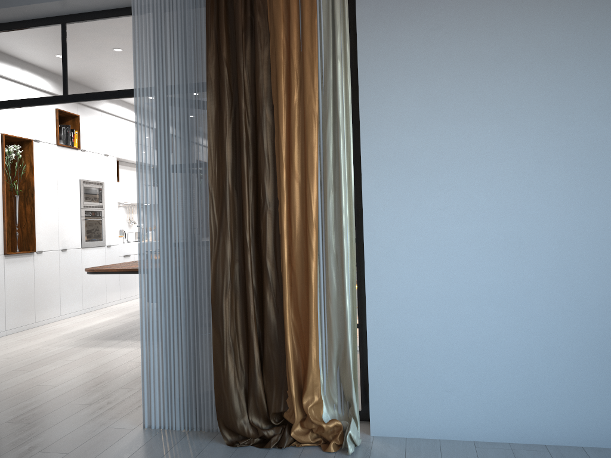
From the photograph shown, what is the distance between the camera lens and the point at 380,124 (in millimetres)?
2988

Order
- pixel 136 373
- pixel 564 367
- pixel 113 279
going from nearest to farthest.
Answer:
1. pixel 564 367
2. pixel 136 373
3. pixel 113 279

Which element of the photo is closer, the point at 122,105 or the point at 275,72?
the point at 275,72

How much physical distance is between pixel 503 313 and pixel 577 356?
422mm

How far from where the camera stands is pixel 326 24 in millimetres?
2999

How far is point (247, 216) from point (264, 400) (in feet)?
3.37

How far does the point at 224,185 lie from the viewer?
2.99 meters

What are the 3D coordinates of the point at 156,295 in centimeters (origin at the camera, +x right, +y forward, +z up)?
(-91, 322, -49)

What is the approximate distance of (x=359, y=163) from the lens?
3.22m

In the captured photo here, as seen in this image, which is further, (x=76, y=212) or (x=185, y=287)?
(x=76, y=212)

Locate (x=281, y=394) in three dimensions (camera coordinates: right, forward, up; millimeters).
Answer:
(-135, 2945, -999)

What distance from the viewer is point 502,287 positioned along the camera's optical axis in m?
2.85

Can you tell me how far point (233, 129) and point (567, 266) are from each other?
1.96 metres

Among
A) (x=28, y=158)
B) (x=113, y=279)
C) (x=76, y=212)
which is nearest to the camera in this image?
(x=28, y=158)

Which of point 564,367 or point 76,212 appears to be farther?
point 76,212

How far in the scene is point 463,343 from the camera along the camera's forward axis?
289 cm

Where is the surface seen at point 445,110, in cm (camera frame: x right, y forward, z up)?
(77, 292, 58)

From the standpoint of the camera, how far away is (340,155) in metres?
2.91

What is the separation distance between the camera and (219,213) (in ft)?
9.81

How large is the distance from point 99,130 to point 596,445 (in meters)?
7.65

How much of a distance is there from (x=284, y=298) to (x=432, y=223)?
3.02ft

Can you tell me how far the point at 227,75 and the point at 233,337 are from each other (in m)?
1.49

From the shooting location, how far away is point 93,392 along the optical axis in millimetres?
3958
